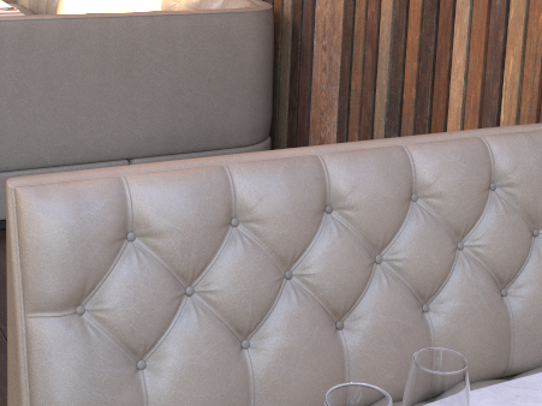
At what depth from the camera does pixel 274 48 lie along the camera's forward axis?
493 cm

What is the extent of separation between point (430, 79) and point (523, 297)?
4.27 ft

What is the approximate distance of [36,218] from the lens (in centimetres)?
218

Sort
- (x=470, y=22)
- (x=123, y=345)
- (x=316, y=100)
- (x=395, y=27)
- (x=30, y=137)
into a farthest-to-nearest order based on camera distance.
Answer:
(x=316, y=100)
(x=30, y=137)
(x=395, y=27)
(x=470, y=22)
(x=123, y=345)

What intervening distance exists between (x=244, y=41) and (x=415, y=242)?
2.18 m

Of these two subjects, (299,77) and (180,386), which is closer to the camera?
(180,386)

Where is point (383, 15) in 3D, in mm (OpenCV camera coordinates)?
(437, -723, 4050)

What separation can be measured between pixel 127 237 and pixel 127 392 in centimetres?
31

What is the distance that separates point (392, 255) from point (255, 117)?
2213 mm

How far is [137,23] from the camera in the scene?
4.30m

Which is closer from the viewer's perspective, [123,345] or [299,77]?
[123,345]

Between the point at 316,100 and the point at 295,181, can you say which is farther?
the point at 316,100

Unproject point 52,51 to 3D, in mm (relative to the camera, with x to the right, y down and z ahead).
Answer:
(-860, -596, 4172)

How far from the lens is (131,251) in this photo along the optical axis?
89.6 inches

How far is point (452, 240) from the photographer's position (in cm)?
262

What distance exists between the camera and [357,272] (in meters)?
2.49

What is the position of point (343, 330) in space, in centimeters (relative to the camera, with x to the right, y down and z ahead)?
(17, 29, 252)

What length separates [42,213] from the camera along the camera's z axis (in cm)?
218

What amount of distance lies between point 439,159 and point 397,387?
0.55 meters

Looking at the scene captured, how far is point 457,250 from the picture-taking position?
266cm

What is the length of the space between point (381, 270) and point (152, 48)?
83.0 inches

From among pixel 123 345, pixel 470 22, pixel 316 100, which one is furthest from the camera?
pixel 316 100

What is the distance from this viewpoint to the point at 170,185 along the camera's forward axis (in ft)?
7.56
